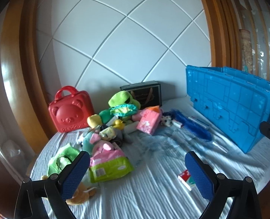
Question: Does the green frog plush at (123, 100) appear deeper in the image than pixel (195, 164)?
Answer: yes

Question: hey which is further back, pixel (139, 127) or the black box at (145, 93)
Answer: the black box at (145, 93)

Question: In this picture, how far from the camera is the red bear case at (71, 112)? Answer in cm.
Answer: approximately 63.2 centimetres

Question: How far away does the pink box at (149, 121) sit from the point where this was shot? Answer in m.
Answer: approximately 0.557 metres

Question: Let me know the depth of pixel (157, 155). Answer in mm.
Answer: approximately 440 millimetres

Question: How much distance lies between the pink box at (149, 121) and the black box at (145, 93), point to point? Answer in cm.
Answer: approximately 28.8 centimetres

